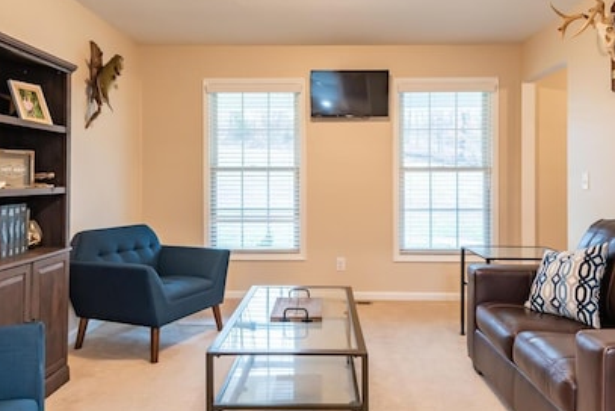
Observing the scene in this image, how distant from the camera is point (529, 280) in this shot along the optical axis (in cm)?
282

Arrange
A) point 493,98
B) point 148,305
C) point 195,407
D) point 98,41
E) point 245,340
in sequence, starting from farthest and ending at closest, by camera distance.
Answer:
point 493,98, point 98,41, point 148,305, point 195,407, point 245,340

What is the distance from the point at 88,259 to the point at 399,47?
10.6 feet

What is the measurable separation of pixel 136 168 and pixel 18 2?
1963mm

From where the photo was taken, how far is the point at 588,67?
3410 mm

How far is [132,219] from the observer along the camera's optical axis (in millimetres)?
4546

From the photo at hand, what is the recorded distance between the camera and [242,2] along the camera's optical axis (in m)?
3.43

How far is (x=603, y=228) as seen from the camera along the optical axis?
274 cm

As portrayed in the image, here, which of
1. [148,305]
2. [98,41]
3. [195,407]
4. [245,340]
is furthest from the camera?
[98,41]

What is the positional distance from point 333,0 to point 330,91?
3.84 feet

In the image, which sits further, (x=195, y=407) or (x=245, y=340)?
(x=195, y=407)

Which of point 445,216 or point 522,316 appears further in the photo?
point 445,216

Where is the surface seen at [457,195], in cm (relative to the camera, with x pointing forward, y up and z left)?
(464, 10, -141)

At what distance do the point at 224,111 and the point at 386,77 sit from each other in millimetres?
1545

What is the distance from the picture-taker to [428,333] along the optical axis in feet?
12.1

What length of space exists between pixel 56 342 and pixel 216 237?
2105mm

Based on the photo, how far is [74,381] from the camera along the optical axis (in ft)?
9.24

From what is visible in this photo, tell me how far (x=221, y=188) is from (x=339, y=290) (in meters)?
2.08

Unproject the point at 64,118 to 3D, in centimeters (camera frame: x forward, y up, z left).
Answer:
(277, 50, 139)

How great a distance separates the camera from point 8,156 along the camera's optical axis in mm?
2571

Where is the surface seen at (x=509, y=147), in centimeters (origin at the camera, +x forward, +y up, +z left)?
(457, 55, -188)

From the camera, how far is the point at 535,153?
14.9ft

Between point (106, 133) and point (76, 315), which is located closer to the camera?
point (76, 315)
